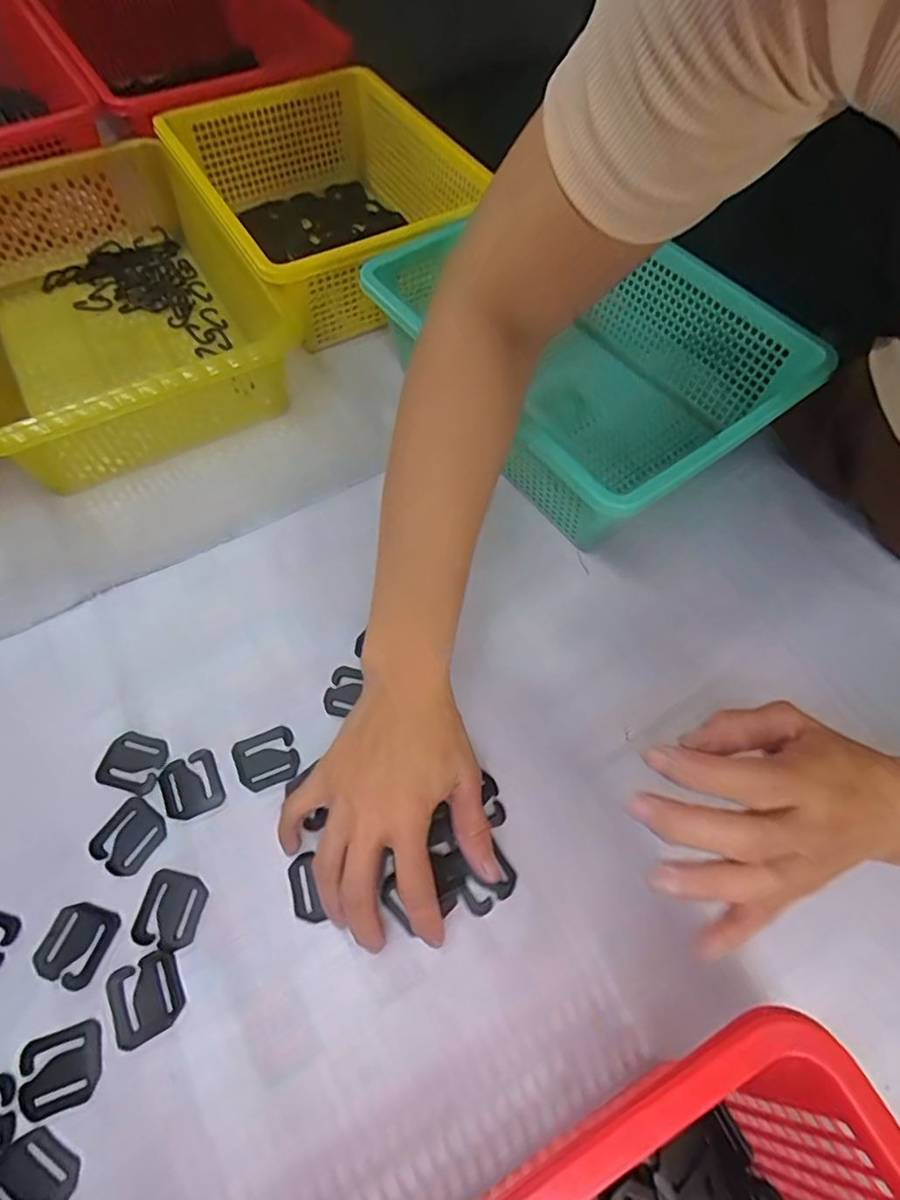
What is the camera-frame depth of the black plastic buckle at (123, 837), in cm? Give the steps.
Edge pixels: (158, 812), (106, 870)
Real size across the view ≈ 4.7 cm
Apparent size = √((158 − 106)² + (870 − 812)²) = 78 px
Focal length ≈ 580 px
Depth = focal length × real size ÷ apparent size = 580 × 4.7 ÷ 78 = 34.9 cm
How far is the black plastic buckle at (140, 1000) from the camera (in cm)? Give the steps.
Edge pixels: (140, 959), (158, 1035)
Real size across the view ≈ 4.3 cm
Apparent size = √((158 − 140)² + (1035 − 959)²) = 78 px
Depth = focal length × real size ÷ apparent size = 580 × 4.3 ÷ 78 = 32.0 cm
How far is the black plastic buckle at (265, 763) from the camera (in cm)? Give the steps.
Edge pixels: (236, 770), (297, 749)
Real size across the view ≈ 4.2 cm
Apparent size = √((297 − 236)² + (770 − 749)²) = 65 px
Depth = focal length × real size ÷ apparent size = 580 × 4.2 ÷ 65 = 37.5 cm
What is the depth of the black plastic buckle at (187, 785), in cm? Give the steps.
Edge pixels: (181, 758), (198, 816)
Real size across the view ≈ 3.9 cm
Apparent size = √((198 − 181)² + (816 − 758)²) = 60 px
Depth = focal length × real size ÷ apparent size = 580 × 3.9 ÷ 60 = 37.7 cm
